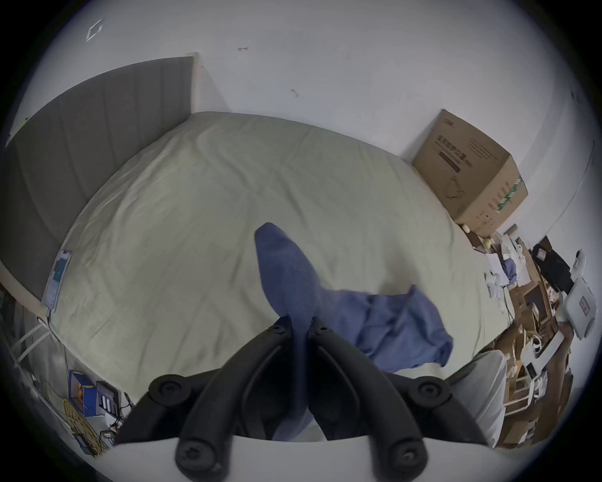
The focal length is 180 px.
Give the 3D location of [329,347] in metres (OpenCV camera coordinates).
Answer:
(0.013, 0.048, 0.072)

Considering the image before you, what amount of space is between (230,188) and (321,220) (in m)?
0.236

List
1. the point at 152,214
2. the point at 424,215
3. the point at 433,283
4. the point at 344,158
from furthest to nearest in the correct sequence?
the point at 344,158, the point at 424,215, the point at 433,283, the point at 152,214

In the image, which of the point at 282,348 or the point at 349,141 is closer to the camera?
the point at 282,348

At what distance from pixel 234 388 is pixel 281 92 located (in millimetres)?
1130

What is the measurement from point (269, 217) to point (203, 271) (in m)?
0.177

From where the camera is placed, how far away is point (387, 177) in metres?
0.703

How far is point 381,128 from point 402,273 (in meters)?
0.988

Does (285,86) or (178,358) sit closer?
(178,358)

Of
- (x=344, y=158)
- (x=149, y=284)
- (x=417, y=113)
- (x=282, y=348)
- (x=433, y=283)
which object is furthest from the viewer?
(x=417, y=113)

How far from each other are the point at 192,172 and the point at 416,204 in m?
0.814

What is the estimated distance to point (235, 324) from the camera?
0.237m

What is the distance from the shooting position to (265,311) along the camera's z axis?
0.262m

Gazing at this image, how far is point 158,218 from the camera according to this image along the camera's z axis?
301mm

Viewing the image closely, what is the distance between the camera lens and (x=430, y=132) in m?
0.872

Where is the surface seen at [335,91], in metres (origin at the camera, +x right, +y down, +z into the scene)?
(0.189, -0.834, 0.750)

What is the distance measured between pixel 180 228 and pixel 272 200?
217 millimetres

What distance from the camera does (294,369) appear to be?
0.267ft

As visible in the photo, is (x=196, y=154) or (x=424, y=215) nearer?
(x=196, y=154)

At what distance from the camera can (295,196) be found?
1.449 feet

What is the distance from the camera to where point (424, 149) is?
0.946 metres

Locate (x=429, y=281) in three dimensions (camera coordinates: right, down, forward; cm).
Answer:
(34.6, 10.6, 39.5)

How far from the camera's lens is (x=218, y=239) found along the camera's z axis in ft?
1.031
